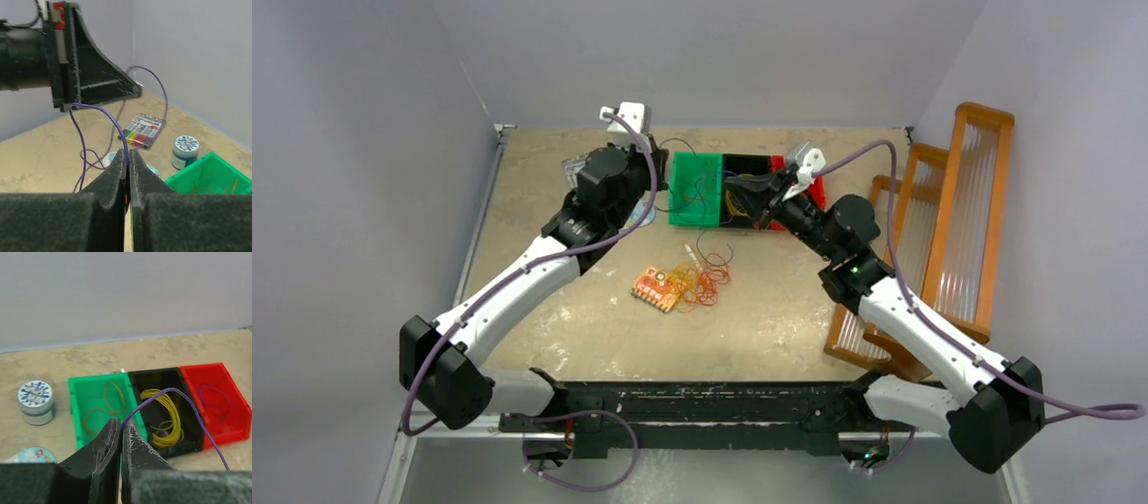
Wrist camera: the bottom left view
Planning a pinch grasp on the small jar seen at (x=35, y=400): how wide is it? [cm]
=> 5.8
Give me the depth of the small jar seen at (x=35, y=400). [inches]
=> 16.3
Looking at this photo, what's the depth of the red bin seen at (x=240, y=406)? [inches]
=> 20.0
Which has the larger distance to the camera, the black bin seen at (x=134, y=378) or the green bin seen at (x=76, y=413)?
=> black bin
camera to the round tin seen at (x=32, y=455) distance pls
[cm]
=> 42.3
